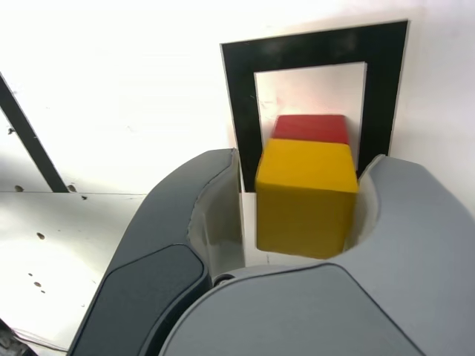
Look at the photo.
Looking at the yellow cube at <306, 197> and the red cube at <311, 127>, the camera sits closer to the yellow cube.
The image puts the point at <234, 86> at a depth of 18.0 cm.
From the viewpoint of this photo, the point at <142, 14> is 16.8 cm away.
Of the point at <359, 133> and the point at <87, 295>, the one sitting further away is the point at <87, 295>.
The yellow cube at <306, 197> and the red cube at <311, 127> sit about 6.2 cm from each other.
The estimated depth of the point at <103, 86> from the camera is 20.0 cm.
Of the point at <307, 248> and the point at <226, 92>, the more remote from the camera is the point at <226, 92>.
